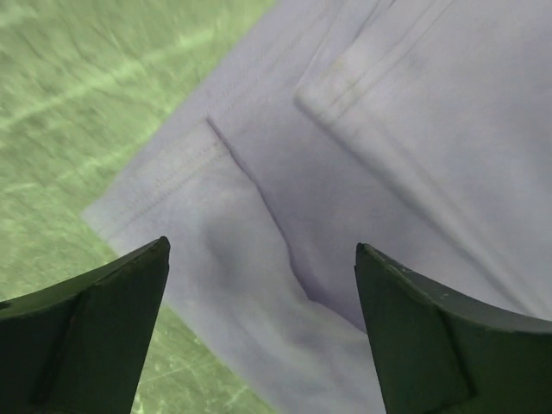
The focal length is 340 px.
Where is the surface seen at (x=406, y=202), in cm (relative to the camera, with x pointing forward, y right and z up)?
(17.3, 6.8, 0.4)

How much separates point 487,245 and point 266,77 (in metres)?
0.142

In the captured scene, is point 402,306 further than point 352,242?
No

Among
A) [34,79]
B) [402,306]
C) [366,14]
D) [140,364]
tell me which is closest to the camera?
[402,306]

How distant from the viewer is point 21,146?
186 mm

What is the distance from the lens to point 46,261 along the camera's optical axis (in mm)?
201

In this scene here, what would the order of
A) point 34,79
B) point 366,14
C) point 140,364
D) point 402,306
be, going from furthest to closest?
point 34,79 > point 366,14 > point 140,364 > point 402,306

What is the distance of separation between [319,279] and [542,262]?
0.379 feet

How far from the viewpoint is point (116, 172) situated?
184mm

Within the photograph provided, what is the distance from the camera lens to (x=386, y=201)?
0.570ft

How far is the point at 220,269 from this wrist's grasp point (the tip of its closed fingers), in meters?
0.051

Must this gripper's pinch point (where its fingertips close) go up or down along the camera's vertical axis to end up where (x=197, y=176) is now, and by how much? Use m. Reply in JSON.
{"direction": "up", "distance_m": 0.035}

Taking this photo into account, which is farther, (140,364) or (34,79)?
(34,79)

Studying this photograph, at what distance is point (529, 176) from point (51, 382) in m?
0.204

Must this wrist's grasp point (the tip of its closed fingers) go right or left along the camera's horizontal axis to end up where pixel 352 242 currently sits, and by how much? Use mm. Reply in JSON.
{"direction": "right", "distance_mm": 47}

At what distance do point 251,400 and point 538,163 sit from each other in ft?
0.677

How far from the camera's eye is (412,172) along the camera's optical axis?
16.9cm

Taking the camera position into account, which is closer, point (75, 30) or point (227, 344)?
point (75, 30)

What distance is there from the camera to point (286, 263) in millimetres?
186

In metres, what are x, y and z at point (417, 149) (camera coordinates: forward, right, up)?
(0.167, 0.071, 0.030)

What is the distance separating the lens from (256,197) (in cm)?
18.0

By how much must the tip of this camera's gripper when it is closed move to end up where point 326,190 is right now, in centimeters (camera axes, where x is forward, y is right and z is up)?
(2.6, 3.3, 2.8)

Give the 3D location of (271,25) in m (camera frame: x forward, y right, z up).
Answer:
(0.161, -0.002, 0.088)

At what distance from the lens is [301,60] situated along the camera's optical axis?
16.3cm

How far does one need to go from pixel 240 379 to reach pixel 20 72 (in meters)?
0.212

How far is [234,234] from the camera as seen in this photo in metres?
0.185

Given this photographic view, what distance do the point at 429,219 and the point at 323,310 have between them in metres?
0.075
